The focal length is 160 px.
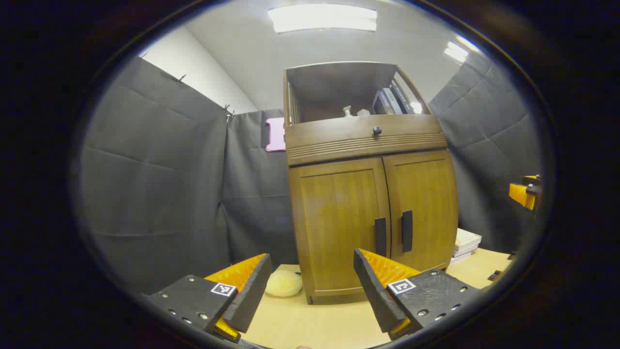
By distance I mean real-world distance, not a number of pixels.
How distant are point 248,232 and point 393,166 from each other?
40.24 inches

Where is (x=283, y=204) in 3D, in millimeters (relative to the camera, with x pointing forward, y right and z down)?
(1046, -179, 218)

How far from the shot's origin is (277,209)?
40.92 inches

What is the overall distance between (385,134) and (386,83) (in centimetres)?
52.9

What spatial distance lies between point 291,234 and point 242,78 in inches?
110.77

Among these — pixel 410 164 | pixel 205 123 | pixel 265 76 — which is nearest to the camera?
pixel 410 164

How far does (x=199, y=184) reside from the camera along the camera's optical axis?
86.6 centimetres

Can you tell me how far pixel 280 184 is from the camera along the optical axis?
1.074 metres

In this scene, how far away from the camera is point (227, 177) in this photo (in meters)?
1.063

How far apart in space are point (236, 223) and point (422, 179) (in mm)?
1115

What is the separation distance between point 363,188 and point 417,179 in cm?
16.5

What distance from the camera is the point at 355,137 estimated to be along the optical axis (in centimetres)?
41.0

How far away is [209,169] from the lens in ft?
3.249

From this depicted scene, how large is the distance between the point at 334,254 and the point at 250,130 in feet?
3.912

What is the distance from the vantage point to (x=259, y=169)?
3.600 ft

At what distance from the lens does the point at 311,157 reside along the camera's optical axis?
41.1cm

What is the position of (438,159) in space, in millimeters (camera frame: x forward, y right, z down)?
(350, 396, -58)

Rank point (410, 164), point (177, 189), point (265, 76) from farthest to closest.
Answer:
point (265, 76) > point (177, 189) > point (410, 164)

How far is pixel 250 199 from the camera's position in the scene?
3.423 feet

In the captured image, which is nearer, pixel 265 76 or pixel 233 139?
pixel 233 139

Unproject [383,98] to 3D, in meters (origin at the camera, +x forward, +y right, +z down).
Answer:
(0.598, 0.358, -0.428)

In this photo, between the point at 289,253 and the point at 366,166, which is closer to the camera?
the point at 366,166

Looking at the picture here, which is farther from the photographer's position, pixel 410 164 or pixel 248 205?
pixel 248 205
